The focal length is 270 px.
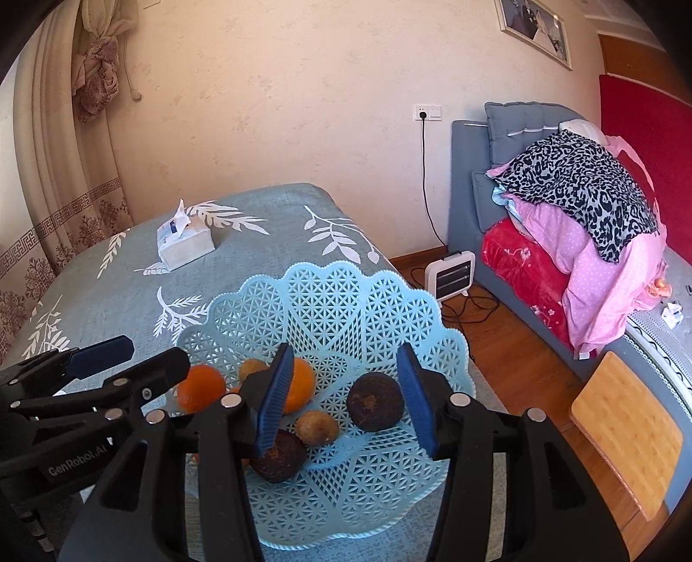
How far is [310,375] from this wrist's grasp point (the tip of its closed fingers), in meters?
0.061

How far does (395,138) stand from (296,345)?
4.113ft

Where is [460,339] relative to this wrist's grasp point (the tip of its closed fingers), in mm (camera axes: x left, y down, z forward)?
(-70, -3, 19)

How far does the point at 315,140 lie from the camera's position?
1069 mm

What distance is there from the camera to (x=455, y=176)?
1320 mm

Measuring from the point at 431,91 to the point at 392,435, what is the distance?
58.60 inches

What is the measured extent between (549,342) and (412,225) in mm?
979

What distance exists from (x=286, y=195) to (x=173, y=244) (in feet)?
0.871

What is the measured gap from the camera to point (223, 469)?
47 mm

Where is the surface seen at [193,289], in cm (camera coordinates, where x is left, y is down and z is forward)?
(20.4, 0.8, 32.4)

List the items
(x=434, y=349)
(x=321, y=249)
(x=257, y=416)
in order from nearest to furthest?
(x=257, y=416)
(x=434, y=349)
(x=321, y=249)

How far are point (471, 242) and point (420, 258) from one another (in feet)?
1.121

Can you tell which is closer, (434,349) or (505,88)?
(434,349)

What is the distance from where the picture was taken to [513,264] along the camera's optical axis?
1070 mm

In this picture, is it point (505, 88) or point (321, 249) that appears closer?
point (321, 249)

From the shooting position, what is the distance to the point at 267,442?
6.9 cm

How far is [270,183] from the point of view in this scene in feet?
3.639

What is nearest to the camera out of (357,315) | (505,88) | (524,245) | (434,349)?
(434,349)

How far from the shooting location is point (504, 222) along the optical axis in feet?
3.768

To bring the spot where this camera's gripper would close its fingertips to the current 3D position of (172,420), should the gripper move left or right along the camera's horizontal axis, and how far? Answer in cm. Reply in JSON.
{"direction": "left", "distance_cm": 5.7}

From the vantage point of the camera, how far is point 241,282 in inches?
12.84

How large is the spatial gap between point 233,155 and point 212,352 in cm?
106.5

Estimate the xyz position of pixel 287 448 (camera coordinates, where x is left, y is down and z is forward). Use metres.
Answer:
(0.035, 0.102, 0.141)

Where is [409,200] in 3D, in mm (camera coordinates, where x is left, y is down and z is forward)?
(-363, -454, 1377)

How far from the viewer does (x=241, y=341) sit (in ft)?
0.722

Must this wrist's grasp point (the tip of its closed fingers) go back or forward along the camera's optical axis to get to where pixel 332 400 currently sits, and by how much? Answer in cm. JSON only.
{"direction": "forward", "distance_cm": 5.8}

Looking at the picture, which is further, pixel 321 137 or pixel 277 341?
pixel 321 137
